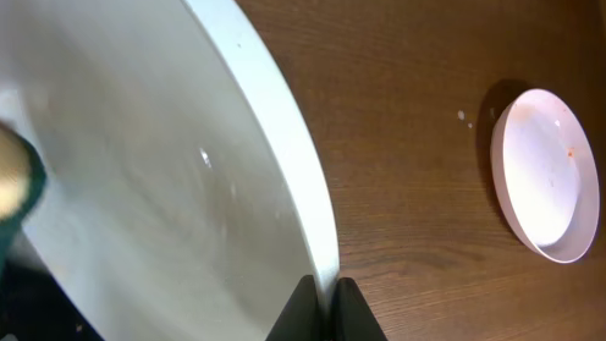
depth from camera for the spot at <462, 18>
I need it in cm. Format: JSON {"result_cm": 40.3}
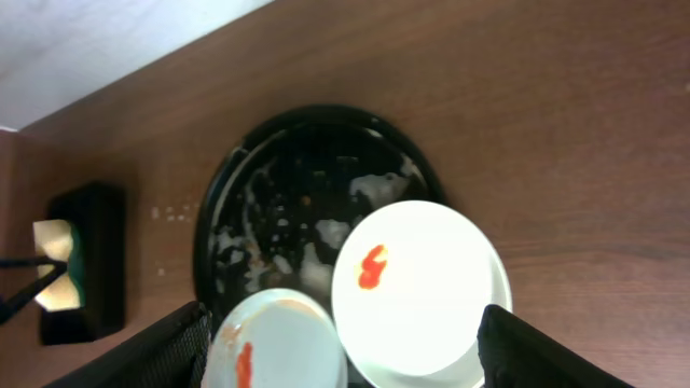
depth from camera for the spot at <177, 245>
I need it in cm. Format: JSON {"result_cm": 54.9}
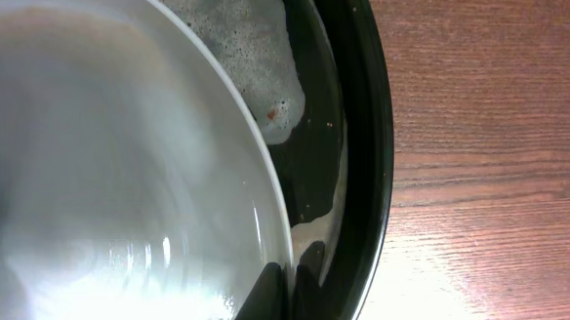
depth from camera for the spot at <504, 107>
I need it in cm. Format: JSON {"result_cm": 17.0}
